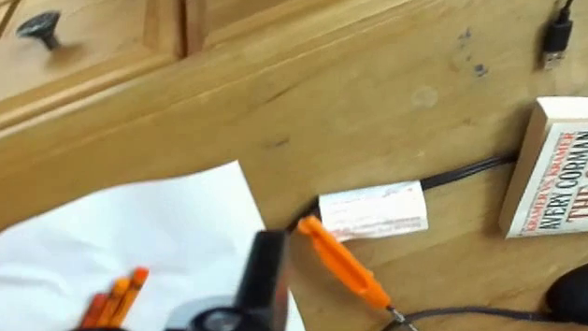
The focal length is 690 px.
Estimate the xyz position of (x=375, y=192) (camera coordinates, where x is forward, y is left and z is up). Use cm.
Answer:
(43.7, -5.3, -1.7)

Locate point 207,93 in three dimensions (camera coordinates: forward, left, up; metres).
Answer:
(0.392, 0.048, 0.040)

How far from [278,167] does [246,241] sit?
0.196ft

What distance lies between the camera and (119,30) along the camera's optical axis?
463 mm

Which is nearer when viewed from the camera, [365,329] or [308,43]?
[308,43]

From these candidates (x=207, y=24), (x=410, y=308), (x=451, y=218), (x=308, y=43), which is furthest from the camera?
(x=410, y=308)

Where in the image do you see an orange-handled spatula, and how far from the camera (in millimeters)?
(346, 262), 453 millimeters

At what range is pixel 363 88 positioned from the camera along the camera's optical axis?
0.398 metres

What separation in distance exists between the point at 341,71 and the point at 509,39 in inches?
3.91

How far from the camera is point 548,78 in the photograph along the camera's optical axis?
0.411m

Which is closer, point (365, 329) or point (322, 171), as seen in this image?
point (322, 171)

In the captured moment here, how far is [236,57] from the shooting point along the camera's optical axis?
38.5 centimetres

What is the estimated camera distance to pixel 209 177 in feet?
1.381

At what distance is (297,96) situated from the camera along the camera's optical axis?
397mm

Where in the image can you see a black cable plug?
[557, 35]

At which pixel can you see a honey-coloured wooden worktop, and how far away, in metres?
(409, 103), 0.408 metres

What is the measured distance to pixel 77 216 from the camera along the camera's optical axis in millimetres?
431

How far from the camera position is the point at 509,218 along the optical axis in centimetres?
45.1

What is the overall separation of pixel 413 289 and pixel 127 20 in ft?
0.912
